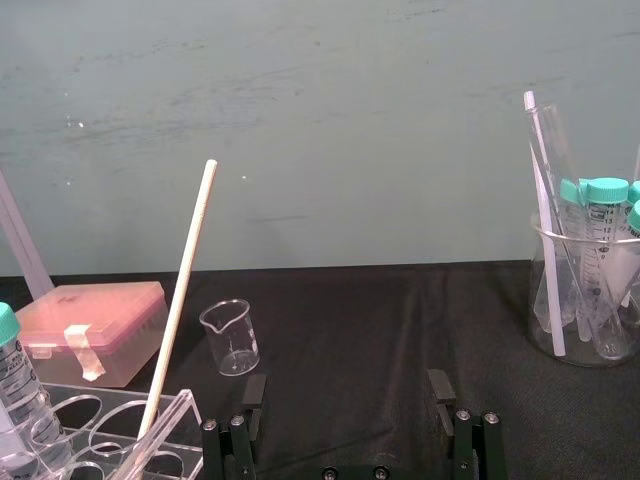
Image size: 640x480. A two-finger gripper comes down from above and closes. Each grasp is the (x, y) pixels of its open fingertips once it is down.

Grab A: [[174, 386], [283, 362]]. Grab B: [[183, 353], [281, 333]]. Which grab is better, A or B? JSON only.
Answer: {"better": "B", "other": "misses"}

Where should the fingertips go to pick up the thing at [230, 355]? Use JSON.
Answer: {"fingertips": [[195, 355], [269, 331]]}

